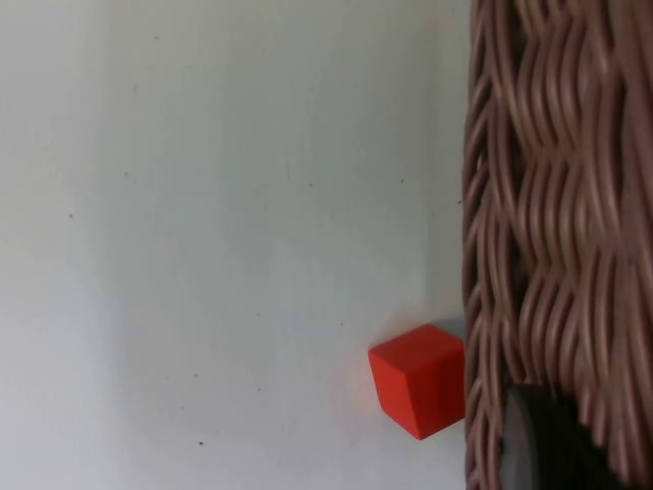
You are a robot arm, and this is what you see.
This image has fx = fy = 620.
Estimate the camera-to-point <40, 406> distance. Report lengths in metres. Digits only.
0.204
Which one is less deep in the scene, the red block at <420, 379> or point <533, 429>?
point <533, 429>
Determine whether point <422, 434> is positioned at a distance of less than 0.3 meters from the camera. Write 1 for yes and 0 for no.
1
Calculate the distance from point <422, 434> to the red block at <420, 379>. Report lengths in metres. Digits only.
0.022
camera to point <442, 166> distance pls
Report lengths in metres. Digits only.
0.250
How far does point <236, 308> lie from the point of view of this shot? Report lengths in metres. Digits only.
0.225
